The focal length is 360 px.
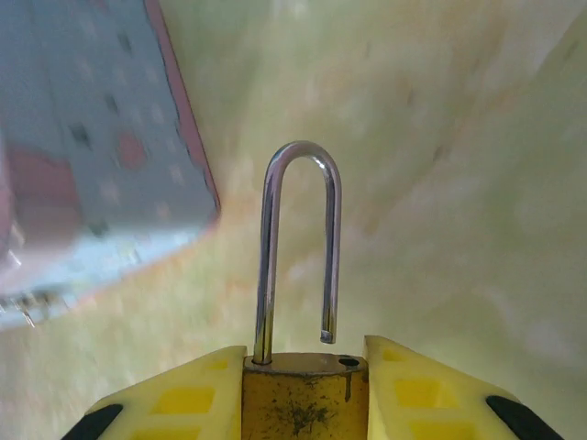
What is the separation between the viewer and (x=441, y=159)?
103 mm

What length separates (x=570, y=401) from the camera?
0.291 ft

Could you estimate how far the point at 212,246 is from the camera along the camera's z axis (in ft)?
0.511

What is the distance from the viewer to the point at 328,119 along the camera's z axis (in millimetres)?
123

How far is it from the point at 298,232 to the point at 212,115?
0.066 meters

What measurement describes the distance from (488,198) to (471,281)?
2.4 cm

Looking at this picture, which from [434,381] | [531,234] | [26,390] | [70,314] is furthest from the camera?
[26,390]

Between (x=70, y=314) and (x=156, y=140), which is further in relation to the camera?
(x=70, y=314)

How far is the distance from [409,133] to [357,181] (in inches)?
0.87

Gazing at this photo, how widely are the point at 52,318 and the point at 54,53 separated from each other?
0.200m

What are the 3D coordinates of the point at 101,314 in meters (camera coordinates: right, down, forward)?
(-0.115, 0.056, 0.209)

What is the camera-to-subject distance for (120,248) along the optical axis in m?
0.125

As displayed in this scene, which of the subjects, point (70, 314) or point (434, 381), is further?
point (70, 314)

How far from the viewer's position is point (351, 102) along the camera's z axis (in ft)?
0.386

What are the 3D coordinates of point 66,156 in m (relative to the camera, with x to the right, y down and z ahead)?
(-0.069, -0.019, 0.107)

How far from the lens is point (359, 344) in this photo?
119 millimetres

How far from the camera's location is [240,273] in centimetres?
14.7

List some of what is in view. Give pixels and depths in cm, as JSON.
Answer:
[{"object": "padlock", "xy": [304, 403], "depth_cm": 7.2}]
